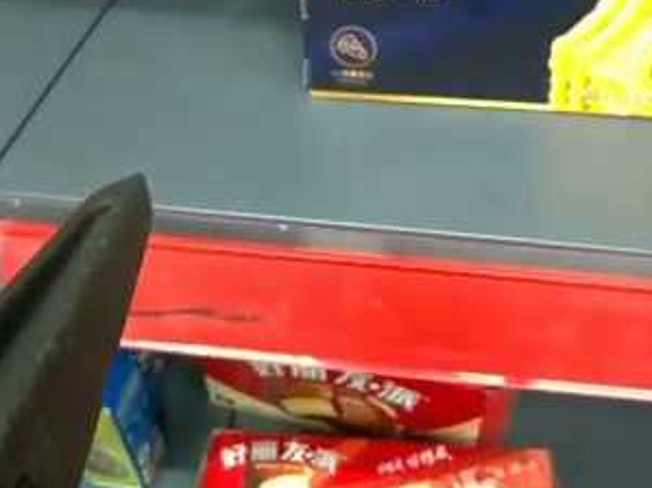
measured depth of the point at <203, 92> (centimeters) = 28.1
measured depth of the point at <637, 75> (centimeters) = 24.7
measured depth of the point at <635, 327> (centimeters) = 21.6
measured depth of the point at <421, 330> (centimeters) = 23.0
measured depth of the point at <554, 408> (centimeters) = 61.0
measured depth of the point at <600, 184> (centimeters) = 23.6
